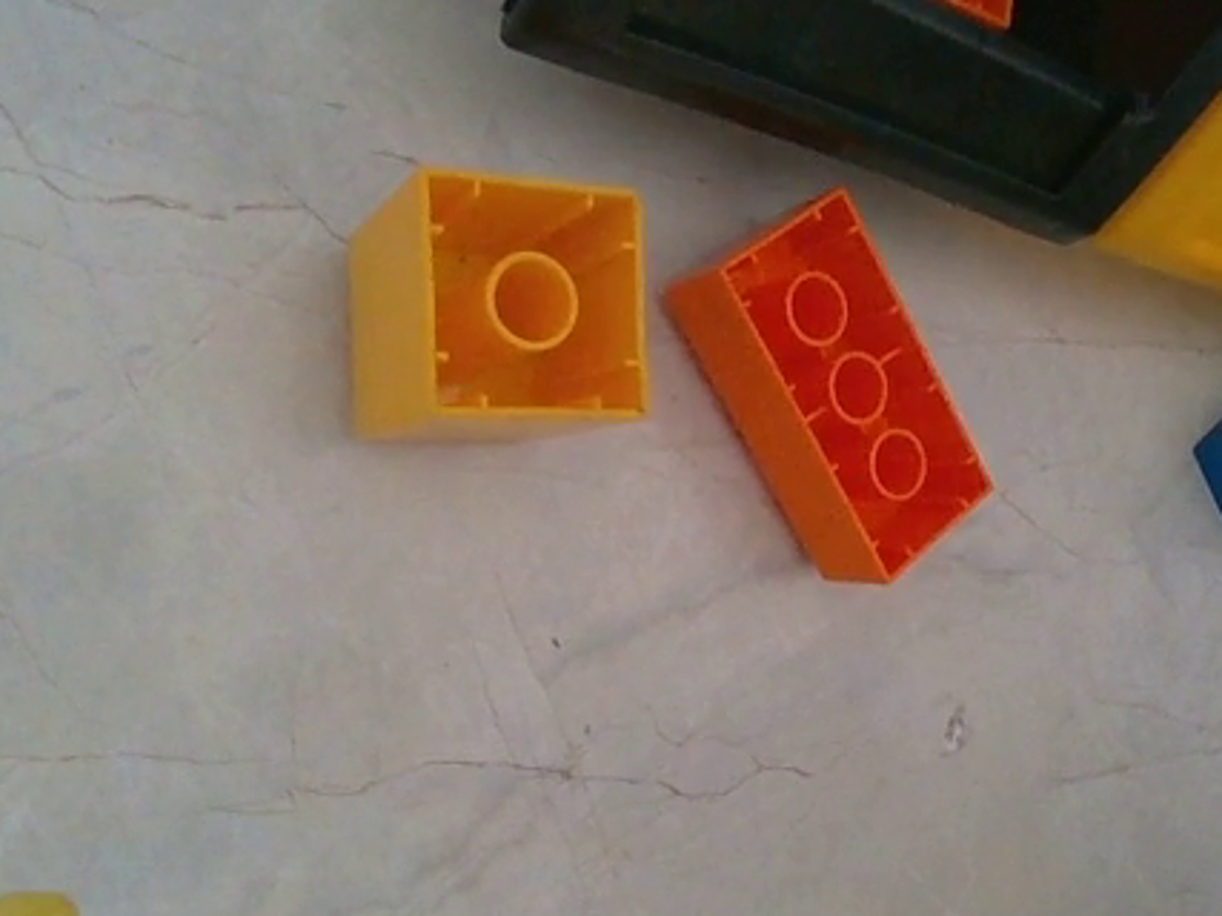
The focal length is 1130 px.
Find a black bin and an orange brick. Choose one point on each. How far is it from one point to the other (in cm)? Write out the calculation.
Black bin: pixel (831, 78), depth ≈ 18.0 cm
Orange brick: pixel (831, 425), depth ≈ 20.1 cm
Offset in the image plane ≈ 5.4 cm
Depth offset = 20.1 - 18.0 = 2.1 cm
Straight-line distance = √(offset in the image plane² + depth offset²) = √(5.4² + 2.1²) = 5.8 cm
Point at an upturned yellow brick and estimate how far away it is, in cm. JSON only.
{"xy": [502, 301], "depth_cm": 15.4}
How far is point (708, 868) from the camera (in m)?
0.21
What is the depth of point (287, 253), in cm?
17.3
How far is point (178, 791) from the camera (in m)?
0.17
